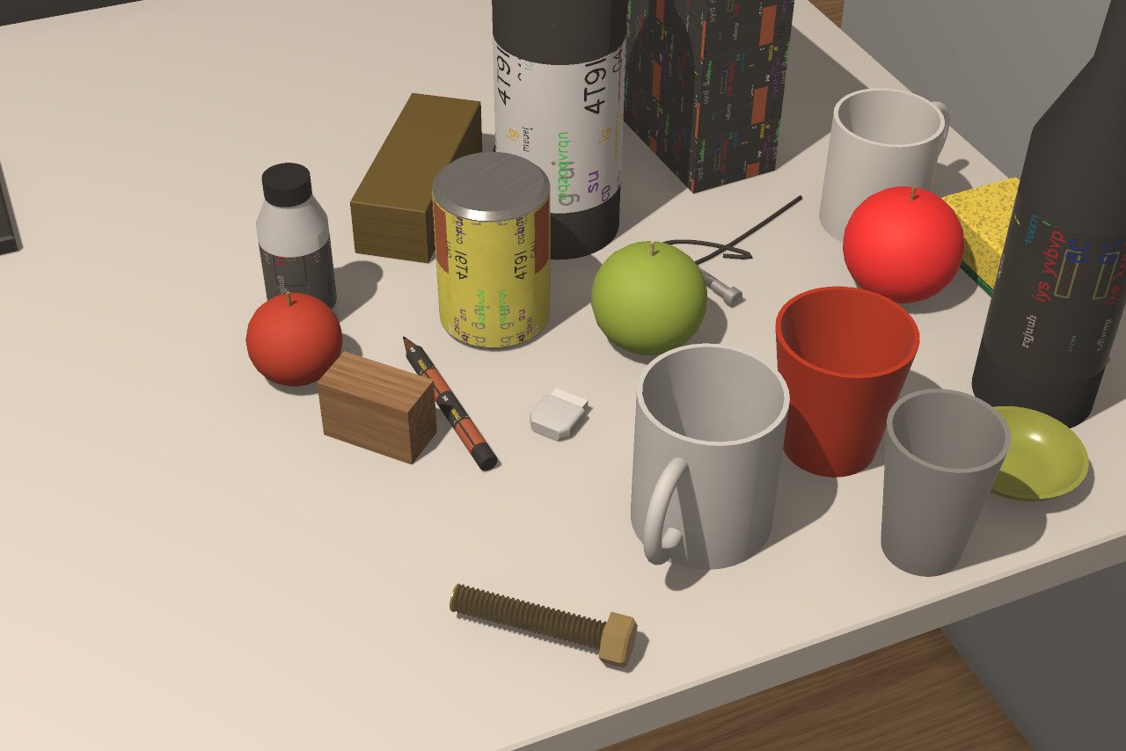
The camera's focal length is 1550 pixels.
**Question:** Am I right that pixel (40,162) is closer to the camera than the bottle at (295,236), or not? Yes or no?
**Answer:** no

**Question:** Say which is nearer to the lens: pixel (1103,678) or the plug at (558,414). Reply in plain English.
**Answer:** Between pixel (1103,678) and the plug at (558,414), the one closer to the camera is the plug at (558,414).

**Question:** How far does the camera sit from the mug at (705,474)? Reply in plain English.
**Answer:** The picture puts the mug at (705,474) at a depth of 0.823 m.

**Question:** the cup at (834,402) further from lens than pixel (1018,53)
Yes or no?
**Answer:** no

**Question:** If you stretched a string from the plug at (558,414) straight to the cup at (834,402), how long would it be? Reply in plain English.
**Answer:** As the crow flies, the plug at (558,414) to the cup at (834,402) is 0.174 m.

